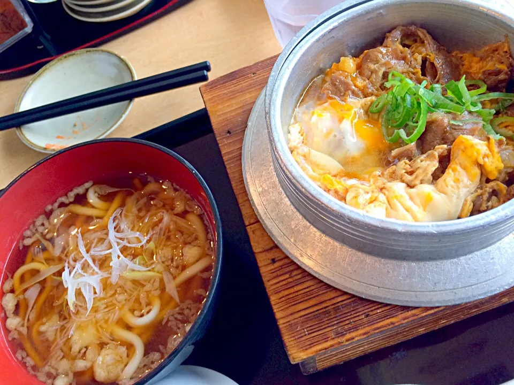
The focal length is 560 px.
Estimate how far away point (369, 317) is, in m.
0.29
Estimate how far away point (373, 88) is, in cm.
34.4
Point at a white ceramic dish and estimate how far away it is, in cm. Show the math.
Position in the image: (69, 86)
Edges: (23, 141), (122, 57)
Apparent span = √((122 - 23)² + (141 - 57)²) = 130 px
True span ≈ 10.5 cm
Depth = focal length · true span / apparent span = 560 · 10.5 / 130 = 45.2 cm
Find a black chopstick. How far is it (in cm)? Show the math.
Position in the image: (138, 82)
Edges: (0, 119), (209, 64)
Apparent span = √((209 - 0)² + (119 - 64)²) = 216 px
True span ≈ 14.1 cm
Depth = focal length · true span / apparent span = 560 · 14.1 / 216 = 36.6 cm
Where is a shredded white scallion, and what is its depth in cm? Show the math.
Position in the image: (116, 264)
Edges: (68, 303), (130, 231)
Apparent span = √((130 - 68)² + (303 - 231)²) = 95 px
True span ≈ 5.5 cm
Depth = focal length · true span / apparent span = 560 · 5.5 / 95 = 32.4 cm
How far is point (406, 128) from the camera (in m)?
0.33
